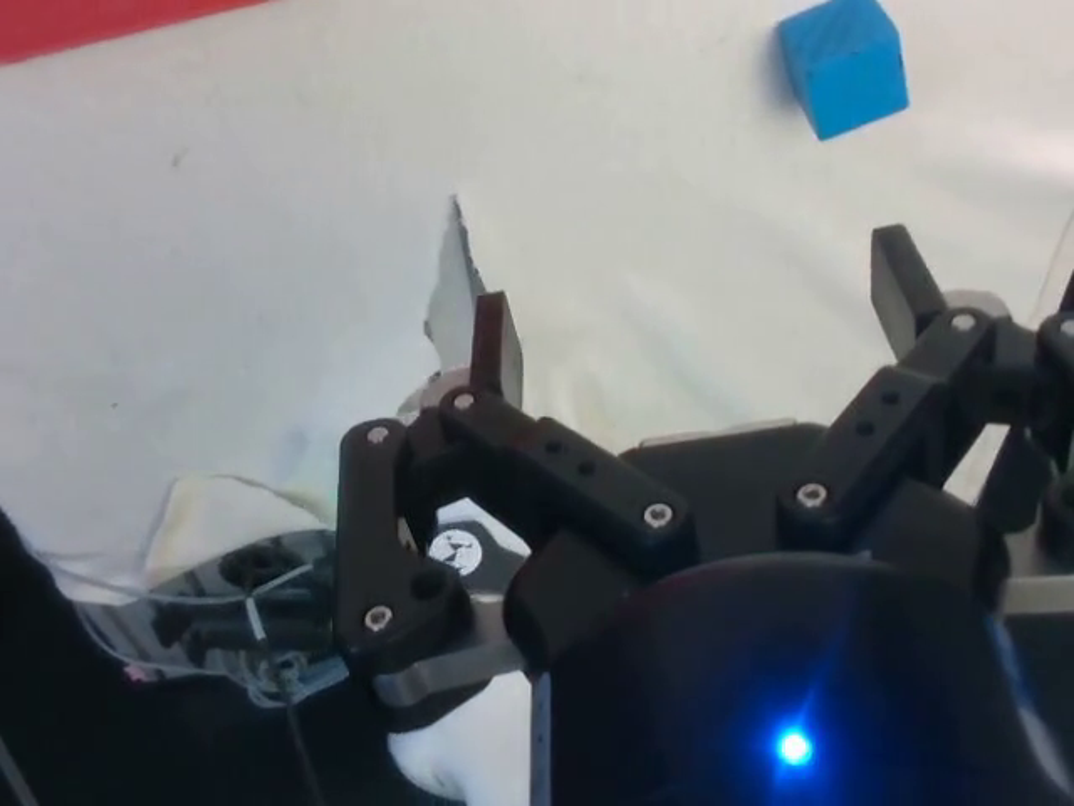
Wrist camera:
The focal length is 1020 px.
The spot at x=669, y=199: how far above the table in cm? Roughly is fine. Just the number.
0
